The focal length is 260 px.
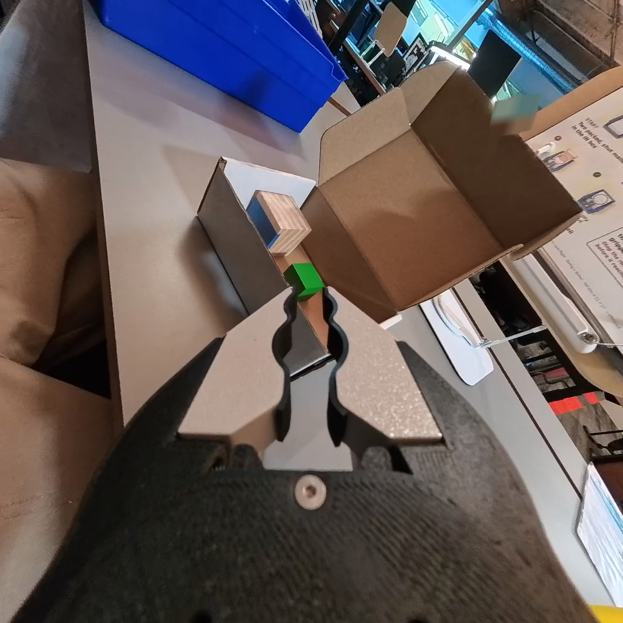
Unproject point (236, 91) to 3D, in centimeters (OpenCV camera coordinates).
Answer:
(-10.0, -29.4, 35.0)

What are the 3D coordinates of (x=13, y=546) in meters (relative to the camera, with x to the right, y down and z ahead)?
(-0.154, 0.121, 0.135)

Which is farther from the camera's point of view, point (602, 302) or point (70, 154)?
point (70, 154)

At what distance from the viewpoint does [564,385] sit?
354.3cm

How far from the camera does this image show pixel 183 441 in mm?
63

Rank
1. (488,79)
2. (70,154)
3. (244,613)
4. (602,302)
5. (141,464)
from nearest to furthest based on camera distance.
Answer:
1. (244,613)
2. (141,464)
3. (602,302)
4. (70,154)
5. (488,79)

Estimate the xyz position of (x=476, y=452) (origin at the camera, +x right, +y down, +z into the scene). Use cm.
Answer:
(3.8, 3.3, 6.0)

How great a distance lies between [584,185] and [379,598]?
0.430m

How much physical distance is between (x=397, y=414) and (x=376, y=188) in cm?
23.1

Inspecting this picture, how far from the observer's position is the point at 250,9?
0.906 feet

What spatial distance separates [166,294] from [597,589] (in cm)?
57.4

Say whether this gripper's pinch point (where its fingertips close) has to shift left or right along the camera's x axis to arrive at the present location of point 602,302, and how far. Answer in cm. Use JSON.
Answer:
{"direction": "right", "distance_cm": 30.0}

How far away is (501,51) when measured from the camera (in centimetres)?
143.9

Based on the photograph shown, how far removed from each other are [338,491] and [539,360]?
464.5 cm

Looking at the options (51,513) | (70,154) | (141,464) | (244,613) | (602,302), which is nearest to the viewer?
(244,613)

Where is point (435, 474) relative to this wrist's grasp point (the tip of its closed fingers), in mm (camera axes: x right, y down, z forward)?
(27, 49, -96)

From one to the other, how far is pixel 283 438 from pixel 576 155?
1.440 feet

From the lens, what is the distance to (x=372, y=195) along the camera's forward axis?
0.246 metres

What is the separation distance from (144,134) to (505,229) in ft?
1.036

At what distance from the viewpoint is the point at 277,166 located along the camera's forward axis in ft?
1.113

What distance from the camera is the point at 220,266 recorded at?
0.662 ft

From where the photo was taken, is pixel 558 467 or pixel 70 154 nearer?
pixel 558 467

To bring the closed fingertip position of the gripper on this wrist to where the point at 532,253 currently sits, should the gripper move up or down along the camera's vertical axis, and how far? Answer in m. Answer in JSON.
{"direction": "up", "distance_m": 0.052}

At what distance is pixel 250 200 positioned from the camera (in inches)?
8.76

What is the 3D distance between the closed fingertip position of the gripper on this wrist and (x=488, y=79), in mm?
2190

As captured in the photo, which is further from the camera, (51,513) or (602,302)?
(602,302)

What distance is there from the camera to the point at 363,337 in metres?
0.095
